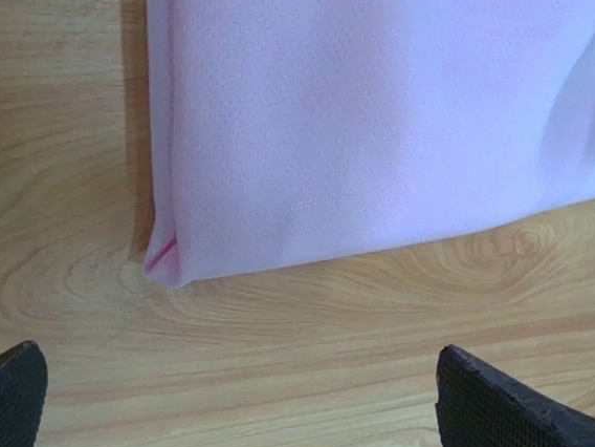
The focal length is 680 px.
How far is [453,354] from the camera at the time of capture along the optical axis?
0.141m

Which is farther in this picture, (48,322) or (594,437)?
(48,322)

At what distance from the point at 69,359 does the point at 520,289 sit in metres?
0.177

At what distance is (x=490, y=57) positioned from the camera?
0.199 metres

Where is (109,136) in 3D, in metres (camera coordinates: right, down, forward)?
(-0.045, -0.020, 0.159)

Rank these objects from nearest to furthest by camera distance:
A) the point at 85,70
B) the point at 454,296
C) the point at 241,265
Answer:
1. the point at 85,70
2. the point at 241,265
3. the point at 454,296

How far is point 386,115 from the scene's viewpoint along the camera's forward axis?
7.31 inches

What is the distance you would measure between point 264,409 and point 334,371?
28 millimetres

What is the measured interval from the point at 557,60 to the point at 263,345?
0.403 ft

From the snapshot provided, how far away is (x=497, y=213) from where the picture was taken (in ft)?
0.748

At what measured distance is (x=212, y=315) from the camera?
19.2 cm

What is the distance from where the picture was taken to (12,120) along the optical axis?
145mm

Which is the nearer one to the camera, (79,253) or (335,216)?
(79,253)

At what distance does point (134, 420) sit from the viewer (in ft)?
0.619

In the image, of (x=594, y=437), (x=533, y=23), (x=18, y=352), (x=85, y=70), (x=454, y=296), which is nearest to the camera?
(x=594, y=437)

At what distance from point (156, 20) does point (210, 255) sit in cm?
5.8

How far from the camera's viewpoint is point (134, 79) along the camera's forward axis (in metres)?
0.159

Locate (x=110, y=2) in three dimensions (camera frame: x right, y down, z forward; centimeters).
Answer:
(-4.1, -4.8, 15.0)

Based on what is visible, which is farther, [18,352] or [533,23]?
[533,23]

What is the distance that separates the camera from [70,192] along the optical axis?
158 millimetres

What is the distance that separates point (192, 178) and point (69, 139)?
0.098 feet

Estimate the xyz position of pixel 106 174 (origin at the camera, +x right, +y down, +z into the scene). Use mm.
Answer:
(-46, -12, 161)

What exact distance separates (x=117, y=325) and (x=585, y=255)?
0.656 ft
